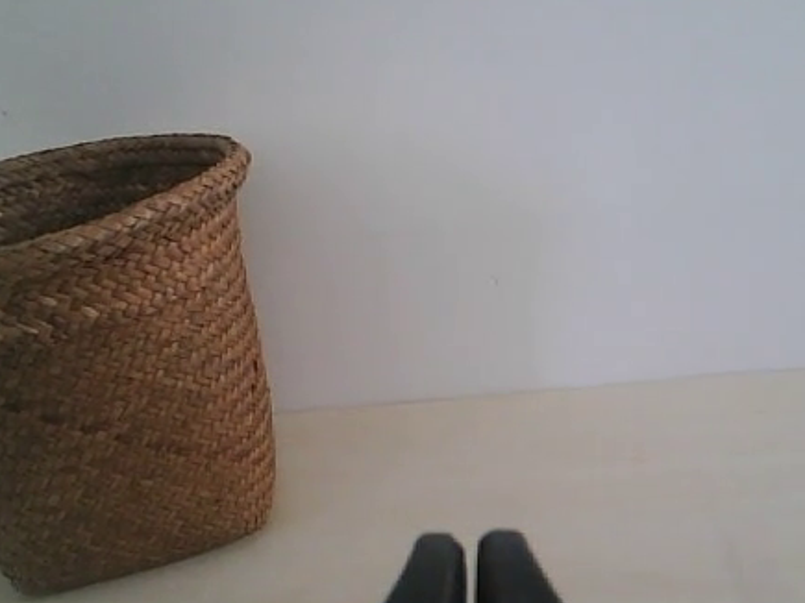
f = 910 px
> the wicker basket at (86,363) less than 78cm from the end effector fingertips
yes
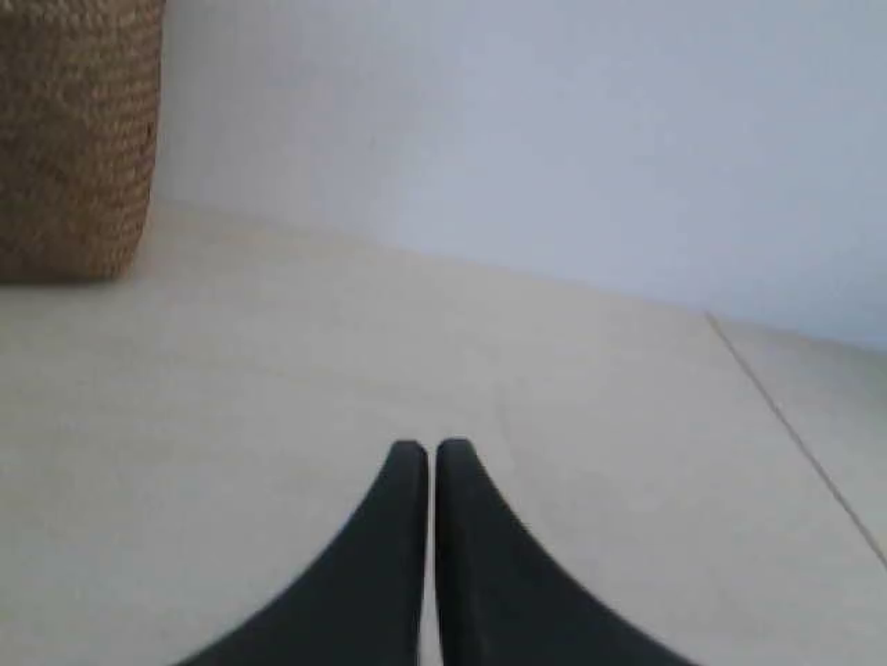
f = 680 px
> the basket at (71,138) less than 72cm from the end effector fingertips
yes
